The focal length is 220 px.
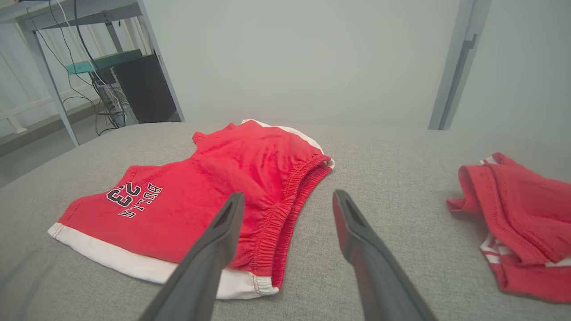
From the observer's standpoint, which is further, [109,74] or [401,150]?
[109,74]

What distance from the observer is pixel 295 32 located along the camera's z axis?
2.154ft

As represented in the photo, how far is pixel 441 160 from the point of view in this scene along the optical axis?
0.322m

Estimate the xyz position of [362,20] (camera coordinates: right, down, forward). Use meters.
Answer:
(0.210, -0.435, 0.591)

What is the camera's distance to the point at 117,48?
137.9 centimetres

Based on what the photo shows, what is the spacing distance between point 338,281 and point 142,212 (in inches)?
10.02

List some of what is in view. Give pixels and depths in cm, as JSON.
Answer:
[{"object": "garment", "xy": [214, 191], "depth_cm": 29.1}]

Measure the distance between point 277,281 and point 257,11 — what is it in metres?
0.756

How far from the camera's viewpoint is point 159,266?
0.741 feet

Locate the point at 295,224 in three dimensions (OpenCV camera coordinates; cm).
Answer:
(1.1, 5.2, 24.5)

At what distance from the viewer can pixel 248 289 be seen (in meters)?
0.188

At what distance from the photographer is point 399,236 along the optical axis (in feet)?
0.726

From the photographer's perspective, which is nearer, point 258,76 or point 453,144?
point 453,144

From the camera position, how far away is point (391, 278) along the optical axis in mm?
64

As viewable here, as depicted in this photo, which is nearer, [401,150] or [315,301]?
[315,301]

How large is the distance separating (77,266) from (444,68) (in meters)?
0.876

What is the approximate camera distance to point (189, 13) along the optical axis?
70.9 cm

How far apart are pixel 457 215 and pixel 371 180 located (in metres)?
0.100
